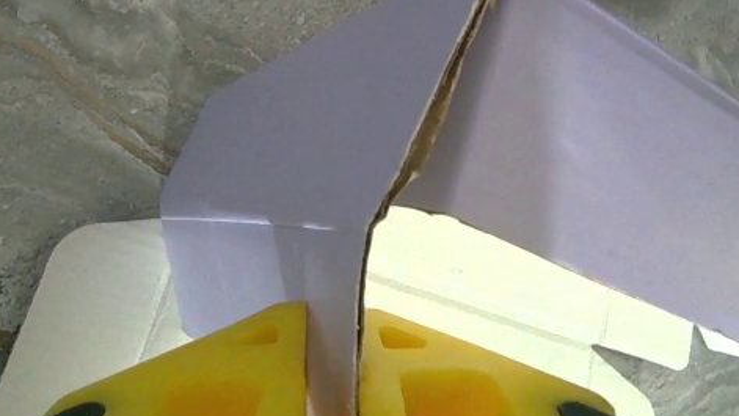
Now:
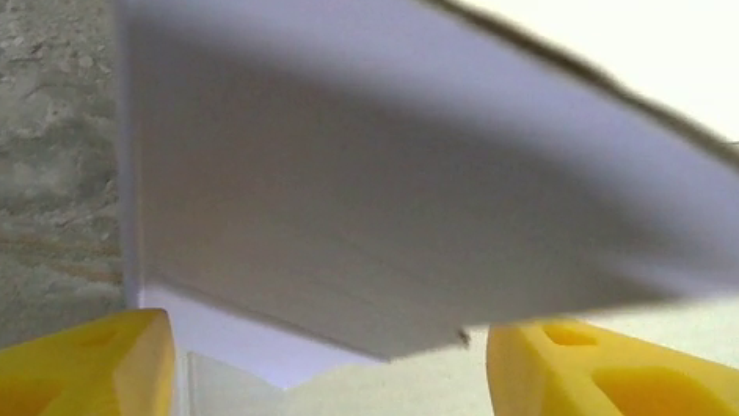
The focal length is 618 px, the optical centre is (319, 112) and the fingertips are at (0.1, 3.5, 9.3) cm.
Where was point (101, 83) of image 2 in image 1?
out of view
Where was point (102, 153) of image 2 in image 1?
[160, 49]
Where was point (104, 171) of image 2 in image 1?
[155, 64]
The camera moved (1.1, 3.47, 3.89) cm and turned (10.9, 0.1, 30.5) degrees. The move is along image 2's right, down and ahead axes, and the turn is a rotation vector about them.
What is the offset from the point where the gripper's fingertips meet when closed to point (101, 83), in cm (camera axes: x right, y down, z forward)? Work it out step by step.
Match in image 1: out of view, so can't triangulate
Depth by eye ~ 17.1 cm
Right of the camera = (x - centre x) * depth / focal length = (101 - 319) * 17.1 / 618 = -6.0 cm
Down from the camera = (y - centre y) * depth / focal length = (83 - 112) * 17.1 / 618 = -0.8 cm
From the fingertips = (right, down, depth) - fingertips = (-6.0, -0.8, 17.1) - (0.1, 3.5, 9.3) = (-6.1, -4.3, 7.8) cm
If I closed now, would that point be between the fingertips? no
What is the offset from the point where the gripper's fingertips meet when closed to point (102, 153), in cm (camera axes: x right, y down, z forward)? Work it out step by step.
Match in image 1: (160, 49)
Lens distortion: small
With the camera's turn undone = (160, 49) rotated by (-10.9, -0.1, -30.5) degrees = (178, 252)
Shift in y = 252 - 153 = 99 px
Pixels from centre = 252 - 112 = 140 px
Depth = (focal length * move down - pixels from centre * move ahead) / shift = (618 * 3.47 - 140 * 3.89) / 99 = (2144.46 - 544.6) / 99 = 1599.86 / 99 = 16.2 cm
Right of the camera = (x - centre x) * depth / focal length = (102 - 319) * 16.2 / 618 = -5.7 cm
Down from the camera = (y - centre y) * depth / focal length = (153 - 112) * 16.2 / 618 = 1.1 cm
From the fingertips = (right, down, depth) - fingertips = (-5.7, 1.1, 16.2) - (0.1, 3.5, 9.3) = (-5.8, -2.4, 6.9) cm
If I closed now, would that point be between the fingertips? no
